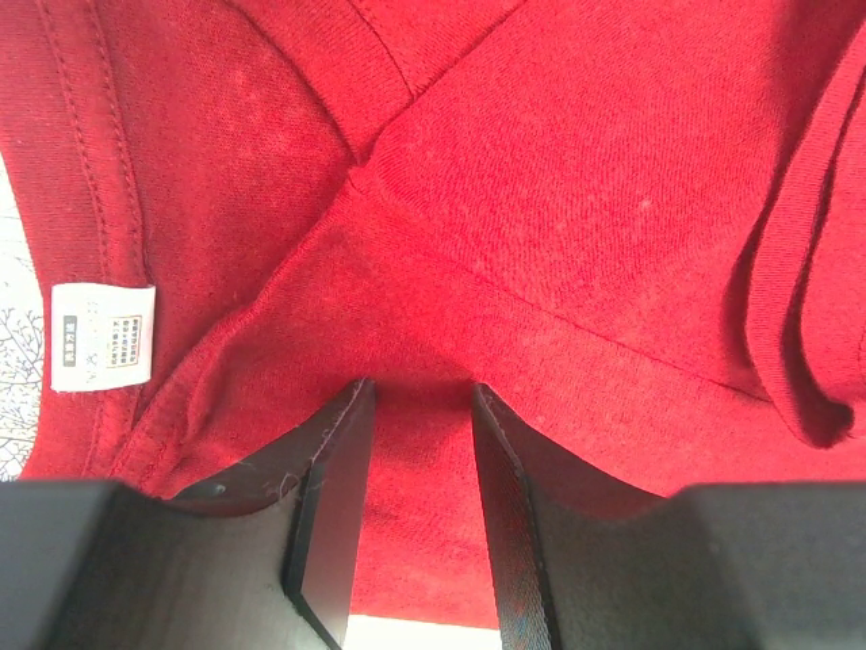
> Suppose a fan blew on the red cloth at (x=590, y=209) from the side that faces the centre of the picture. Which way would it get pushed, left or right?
right
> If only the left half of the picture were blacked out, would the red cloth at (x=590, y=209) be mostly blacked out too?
no
